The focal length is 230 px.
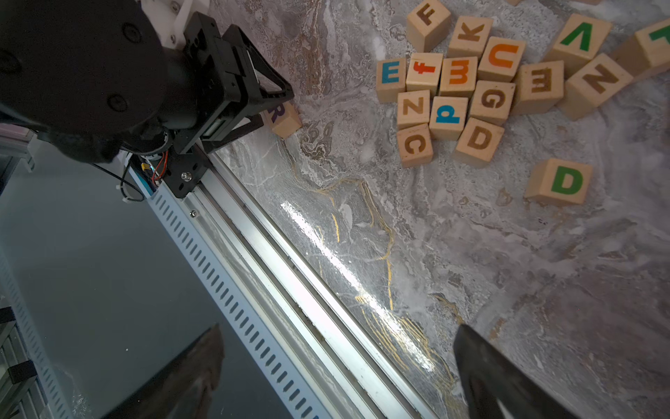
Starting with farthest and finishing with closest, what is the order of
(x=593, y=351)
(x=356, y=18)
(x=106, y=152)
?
(x=356, y=18) > (x=593, y=351) > (x=106, y=152)

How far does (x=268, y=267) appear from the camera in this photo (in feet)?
0.983

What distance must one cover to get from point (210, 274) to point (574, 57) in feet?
1.428

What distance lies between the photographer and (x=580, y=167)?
184 mm

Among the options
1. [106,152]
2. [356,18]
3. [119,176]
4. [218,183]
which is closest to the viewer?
[106,152]

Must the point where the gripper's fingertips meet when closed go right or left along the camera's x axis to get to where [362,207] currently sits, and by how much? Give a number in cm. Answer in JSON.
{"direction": "right", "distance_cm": 3.1}

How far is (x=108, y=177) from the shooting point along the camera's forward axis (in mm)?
395

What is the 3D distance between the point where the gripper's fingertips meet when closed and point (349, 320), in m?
0.179

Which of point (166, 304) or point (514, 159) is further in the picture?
point (166, 304)

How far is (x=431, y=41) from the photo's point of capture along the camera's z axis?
23.7 cm

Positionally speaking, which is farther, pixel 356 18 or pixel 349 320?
pixel 356 18

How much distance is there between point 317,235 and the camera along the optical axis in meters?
0.278

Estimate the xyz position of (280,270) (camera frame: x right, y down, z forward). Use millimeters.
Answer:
(-67, 75, 289)

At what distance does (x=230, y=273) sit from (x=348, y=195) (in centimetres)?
18.5

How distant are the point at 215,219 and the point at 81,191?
0.300 meters

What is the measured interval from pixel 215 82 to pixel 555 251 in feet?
1.043

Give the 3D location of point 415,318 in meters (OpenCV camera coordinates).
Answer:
(0.082, 0.107, 0.240)

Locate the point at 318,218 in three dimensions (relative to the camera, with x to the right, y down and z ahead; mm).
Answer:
(-19, 14, 279)

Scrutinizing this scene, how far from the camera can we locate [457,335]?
9.1cm

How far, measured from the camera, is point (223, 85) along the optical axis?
0.180 m

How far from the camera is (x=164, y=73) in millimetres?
124

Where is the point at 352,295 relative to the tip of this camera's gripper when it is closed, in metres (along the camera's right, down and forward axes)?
(0.019, 0.042, 0.165)

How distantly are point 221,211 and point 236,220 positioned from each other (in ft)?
0.103

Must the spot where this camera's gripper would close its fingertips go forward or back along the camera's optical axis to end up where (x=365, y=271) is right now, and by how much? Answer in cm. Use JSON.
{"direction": "forward", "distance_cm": 16.3}

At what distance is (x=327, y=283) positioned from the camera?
0.885ft

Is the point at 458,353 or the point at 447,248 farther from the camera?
the point at 447,248

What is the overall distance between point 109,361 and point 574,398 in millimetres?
583
